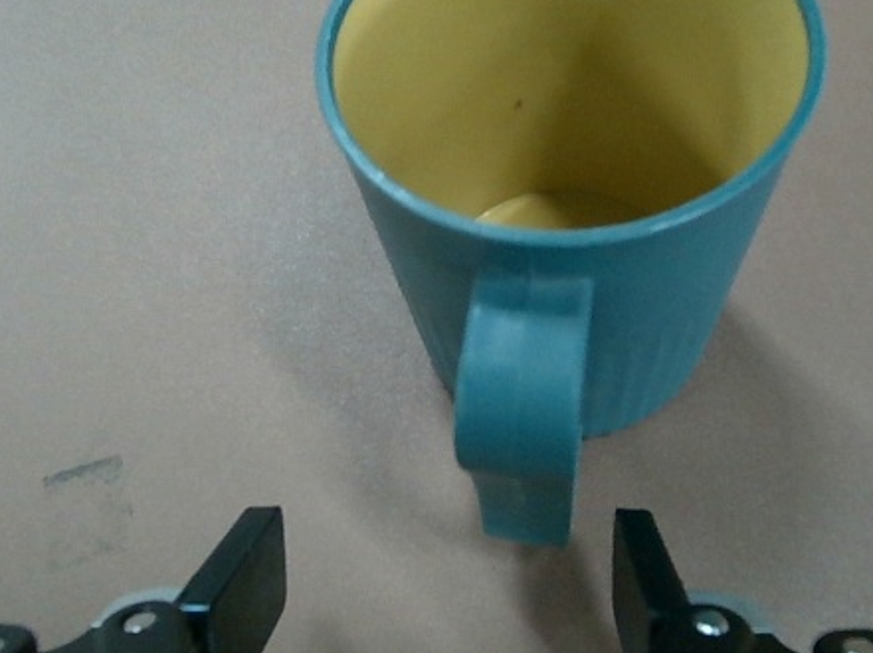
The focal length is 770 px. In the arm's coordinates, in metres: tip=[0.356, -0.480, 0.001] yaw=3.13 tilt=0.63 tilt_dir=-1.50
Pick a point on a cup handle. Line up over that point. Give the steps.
Cup handle: pixel (525, 410)
Where the gripper would land: (453, 579)
Offset right in the picture ≈ 0.020 m
Offset up in the picture ≈ 0.008 m
Picture right, in the arm's axes = (cos(yaw), sin(yaw)) = (cos(3.13), sin(3.13)) = (-1.000, 0.012)
Picture up, in the arm's axes = (-sin(yaw), cos(yaw)) = (-0.012, -1.000)
Move = offset right * picture right + offset up * picture up = 0.020 * (-1.000, 0.012) + 0.008 * (-0.012, -1.000) = (-0.020, -0.008) m
New position = tip + move = (0.356, -0.480) + (-0.020, -0.008) = (0.336, -0.488) m
Length of the move = sqrt((-0.020)^2 + (-0.008)^2) = 0.022 m
Already lined up (within 0.02 m)? 0.022 >= 0.02, so no
